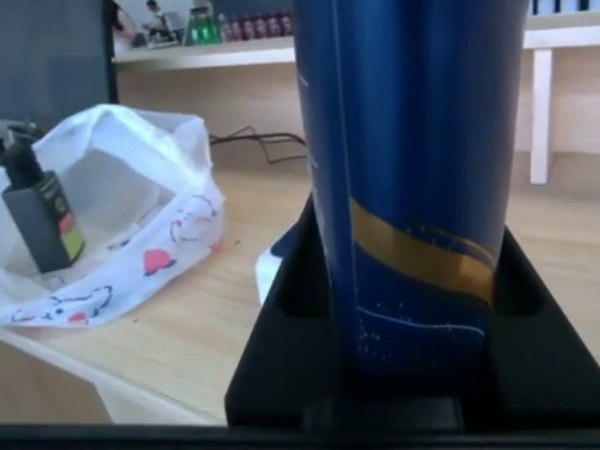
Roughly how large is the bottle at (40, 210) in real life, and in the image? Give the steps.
True size ~ 14.0 cm
Opposite edges: (11, 147), (67, 266)
Apparent size = sqrt((67 - 11)**2 + (266 - 147)**2) = 132 px
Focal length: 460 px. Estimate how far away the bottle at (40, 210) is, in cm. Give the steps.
Distance = focal length * true size / apparent size = 460 * 14.0 / 132 = 48.8 cm
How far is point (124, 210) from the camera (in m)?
0.60
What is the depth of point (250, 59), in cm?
65.1
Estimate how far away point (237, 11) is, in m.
2.44
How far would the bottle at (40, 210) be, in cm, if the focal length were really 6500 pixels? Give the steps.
Distance = focal length * true size / apparent size = 6500 * 14.0 / 132 = 689.4 cm
